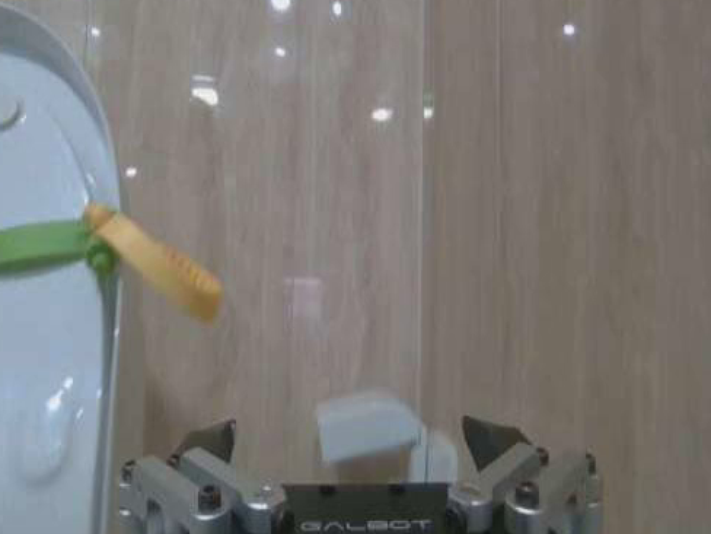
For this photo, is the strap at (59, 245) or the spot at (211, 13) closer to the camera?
the strap at (59, 245)
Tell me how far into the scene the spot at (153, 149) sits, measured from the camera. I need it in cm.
about 67.2 cm
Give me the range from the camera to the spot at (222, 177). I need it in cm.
about 68.2 cm
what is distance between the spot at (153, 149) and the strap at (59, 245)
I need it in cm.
about 37.1 cm
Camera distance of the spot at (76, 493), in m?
about 0.290 m
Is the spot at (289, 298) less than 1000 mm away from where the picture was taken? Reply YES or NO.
YES
